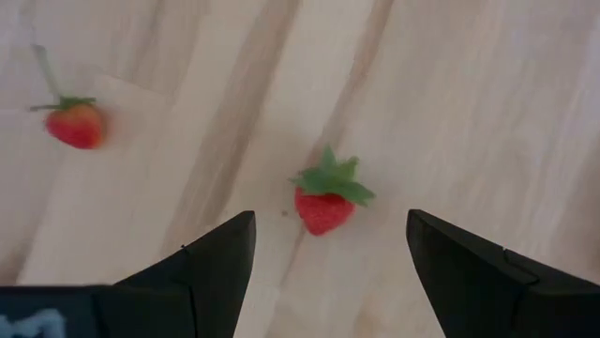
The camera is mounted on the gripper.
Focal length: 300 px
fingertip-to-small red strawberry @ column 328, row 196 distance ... 0.037 m
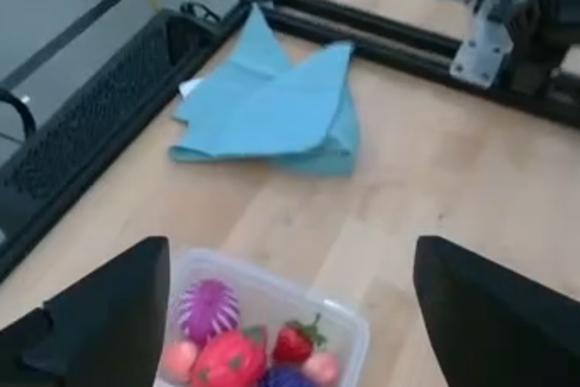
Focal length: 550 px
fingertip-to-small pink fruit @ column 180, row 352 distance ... 0.362 m
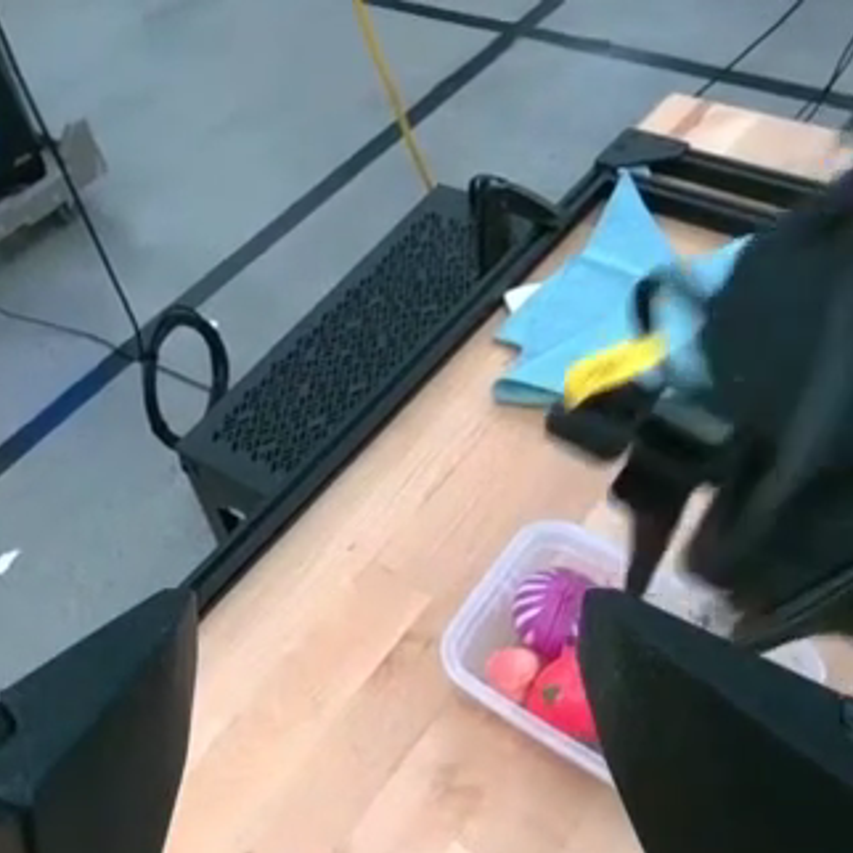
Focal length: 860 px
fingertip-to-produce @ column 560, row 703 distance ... 0.373 m
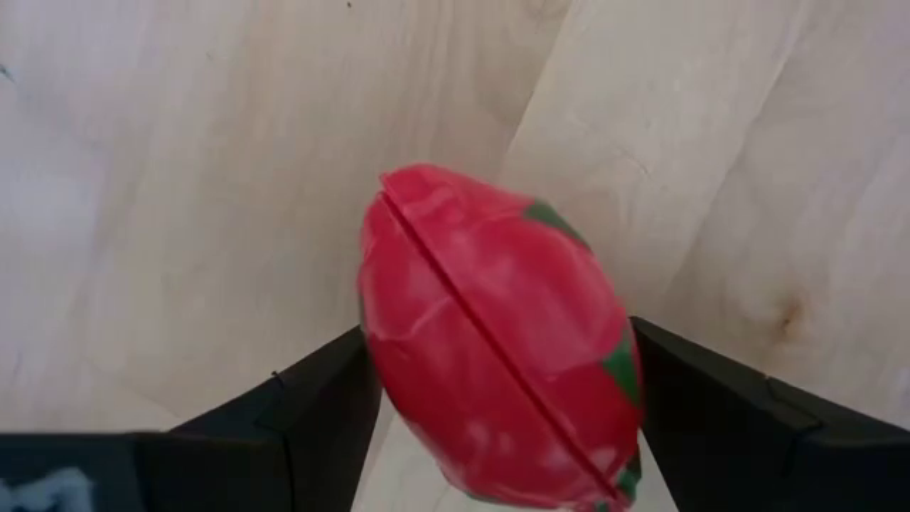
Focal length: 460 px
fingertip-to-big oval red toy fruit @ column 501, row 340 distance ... 0.038 m
